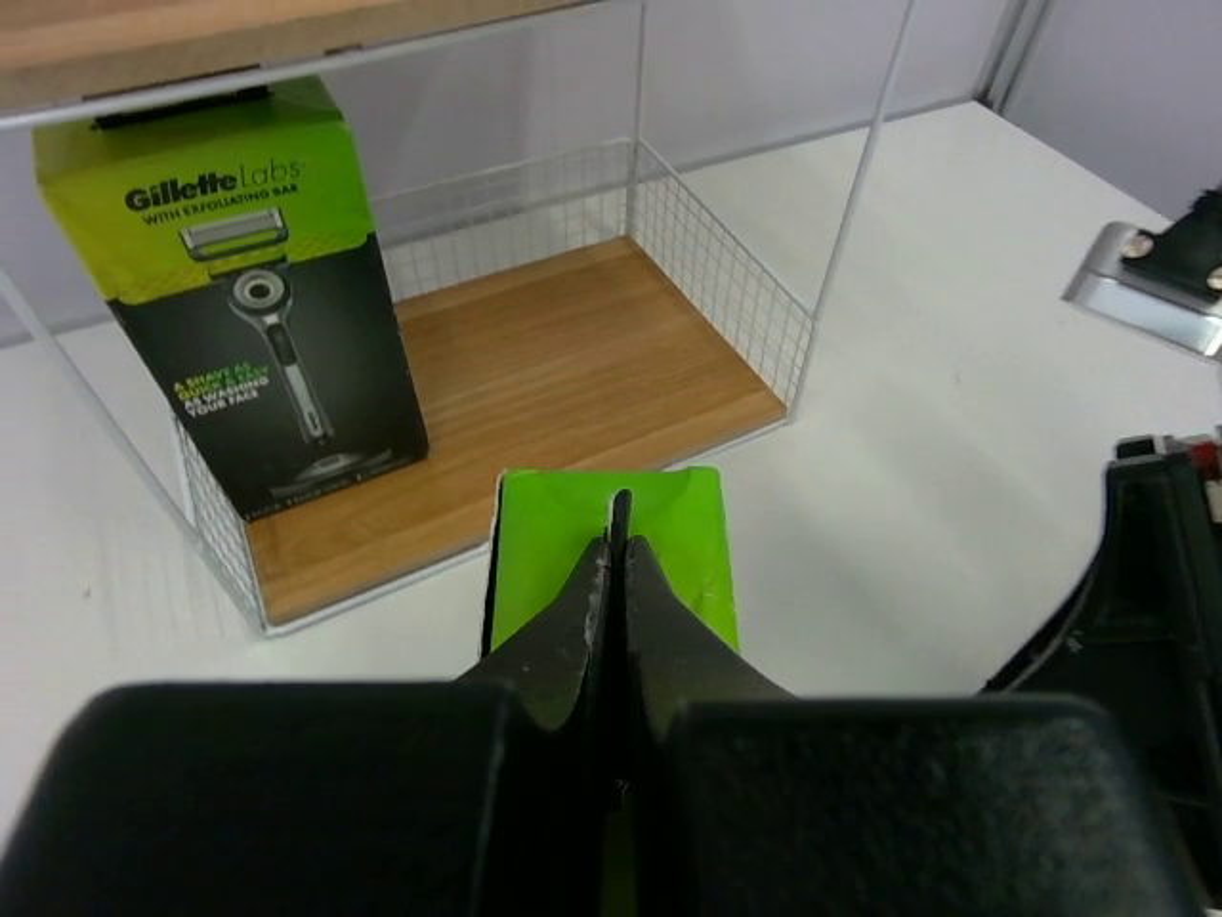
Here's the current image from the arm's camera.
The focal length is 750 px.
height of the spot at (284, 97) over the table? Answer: 0.199 m
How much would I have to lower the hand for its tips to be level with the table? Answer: 0.195 m
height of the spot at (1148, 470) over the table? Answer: 0.199 m
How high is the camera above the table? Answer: 0.323 m
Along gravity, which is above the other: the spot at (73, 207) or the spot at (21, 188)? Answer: the spot at (73, 207)
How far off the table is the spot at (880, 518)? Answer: 0.000 m
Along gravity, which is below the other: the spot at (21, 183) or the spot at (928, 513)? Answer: the spot at (928, 513)
